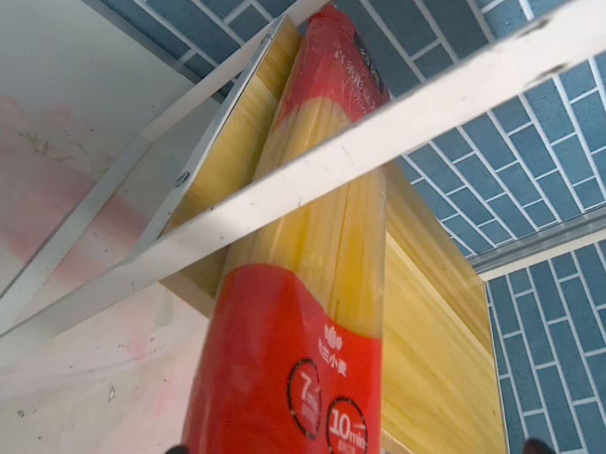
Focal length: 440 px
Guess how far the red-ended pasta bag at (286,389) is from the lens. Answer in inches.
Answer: Roughly 5.1 in.
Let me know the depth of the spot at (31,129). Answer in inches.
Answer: Roughly 12.2 in.
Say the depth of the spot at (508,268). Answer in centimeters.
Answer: Roughly 77.2 cm.
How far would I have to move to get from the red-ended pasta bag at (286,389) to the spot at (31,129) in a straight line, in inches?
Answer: Roughly 10.7 in.
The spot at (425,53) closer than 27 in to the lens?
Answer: Yes.
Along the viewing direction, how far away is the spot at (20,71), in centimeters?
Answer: Roughly 31.8 cm.
